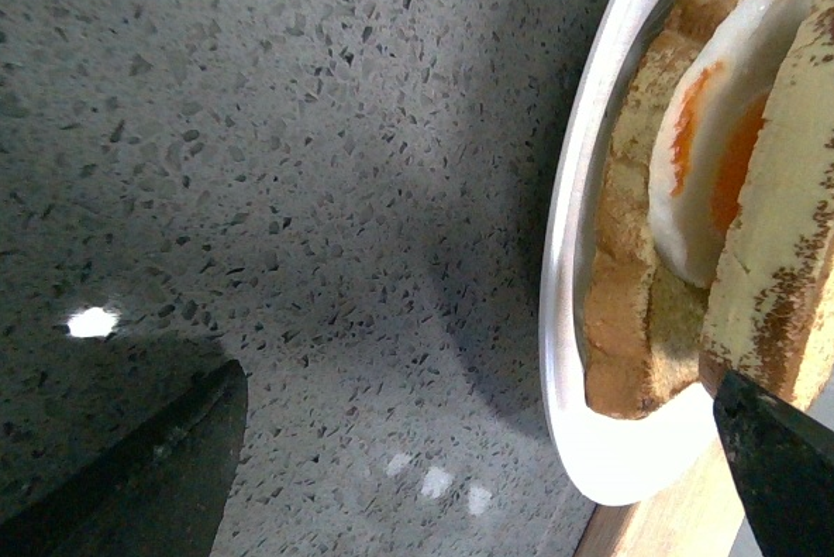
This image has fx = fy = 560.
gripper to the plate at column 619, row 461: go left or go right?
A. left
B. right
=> B.
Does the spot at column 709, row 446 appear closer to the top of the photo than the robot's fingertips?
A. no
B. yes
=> A.
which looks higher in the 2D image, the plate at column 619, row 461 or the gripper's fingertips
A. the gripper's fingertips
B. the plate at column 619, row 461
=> A.
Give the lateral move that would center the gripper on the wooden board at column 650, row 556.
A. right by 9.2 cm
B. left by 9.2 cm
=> A.
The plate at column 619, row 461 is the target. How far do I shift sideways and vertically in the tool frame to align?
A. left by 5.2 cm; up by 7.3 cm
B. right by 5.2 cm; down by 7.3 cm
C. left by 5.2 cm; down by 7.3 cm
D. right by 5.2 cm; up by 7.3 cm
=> B.
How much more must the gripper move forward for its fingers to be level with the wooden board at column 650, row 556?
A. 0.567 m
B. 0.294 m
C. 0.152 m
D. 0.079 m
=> D.
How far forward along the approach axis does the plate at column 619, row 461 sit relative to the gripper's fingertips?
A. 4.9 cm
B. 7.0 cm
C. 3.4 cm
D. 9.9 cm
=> A.
